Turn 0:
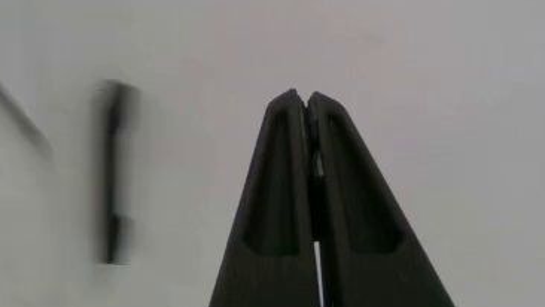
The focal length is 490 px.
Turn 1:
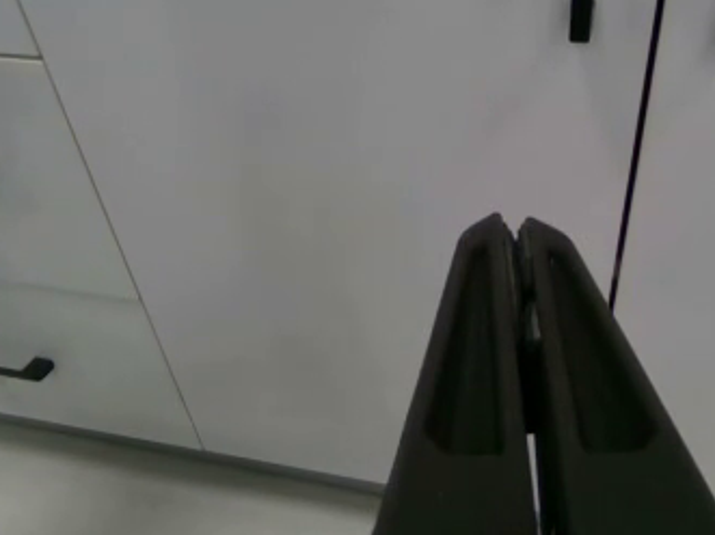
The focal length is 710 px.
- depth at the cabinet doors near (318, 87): 43.4 centimeters
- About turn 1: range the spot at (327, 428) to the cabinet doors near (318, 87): 34.7 centimeters
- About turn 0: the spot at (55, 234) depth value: 106.6 centimeters
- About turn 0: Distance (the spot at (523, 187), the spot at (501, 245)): 5.2 centimeters
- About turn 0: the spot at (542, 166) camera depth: 34.1 centimeters
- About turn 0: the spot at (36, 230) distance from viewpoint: 107.1 centimeters
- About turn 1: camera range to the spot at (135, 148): 51.3 centimeters
